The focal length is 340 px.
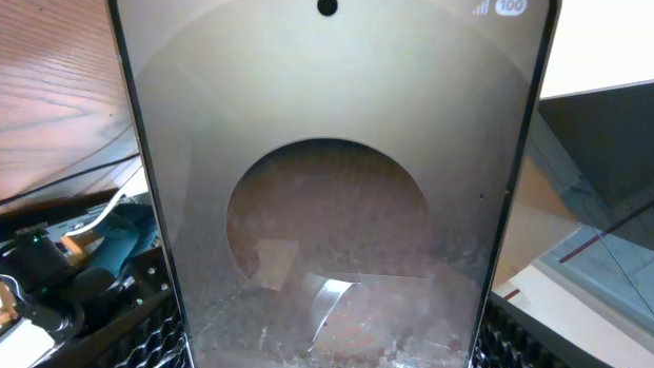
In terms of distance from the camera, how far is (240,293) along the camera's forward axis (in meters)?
0.085

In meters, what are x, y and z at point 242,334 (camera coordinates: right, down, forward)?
(-0.022, 0.040, 0.091)

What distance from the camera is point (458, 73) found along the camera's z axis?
65mm

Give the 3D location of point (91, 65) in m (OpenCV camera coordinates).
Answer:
(-0.193, -0.096, 0.280)

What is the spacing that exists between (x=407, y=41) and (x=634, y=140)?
3.111ft

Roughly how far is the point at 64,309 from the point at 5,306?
8.6cm

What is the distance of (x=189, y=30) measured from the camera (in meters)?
0.063

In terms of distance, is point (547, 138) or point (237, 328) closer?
point (237, 328)

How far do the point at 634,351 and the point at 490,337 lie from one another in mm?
1813

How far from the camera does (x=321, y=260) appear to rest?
0.271 ft

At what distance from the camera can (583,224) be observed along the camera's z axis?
933 mm

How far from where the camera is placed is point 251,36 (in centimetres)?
6.4

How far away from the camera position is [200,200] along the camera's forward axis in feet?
0.249

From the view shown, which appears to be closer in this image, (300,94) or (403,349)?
(300,94)

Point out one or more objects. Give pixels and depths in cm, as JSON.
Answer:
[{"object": "flat dark brown phone", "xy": [329, 207], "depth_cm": 7.7}]

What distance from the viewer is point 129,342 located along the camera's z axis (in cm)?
7.2

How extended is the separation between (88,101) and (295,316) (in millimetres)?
338

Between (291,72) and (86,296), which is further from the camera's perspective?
(86,296)
